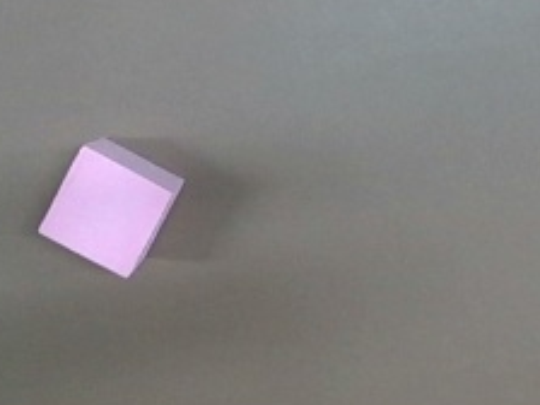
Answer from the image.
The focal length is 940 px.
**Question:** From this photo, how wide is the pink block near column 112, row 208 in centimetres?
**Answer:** That'd be about 6.4cm.

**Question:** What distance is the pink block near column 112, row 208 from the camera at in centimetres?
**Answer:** It's about 56.7cm away.

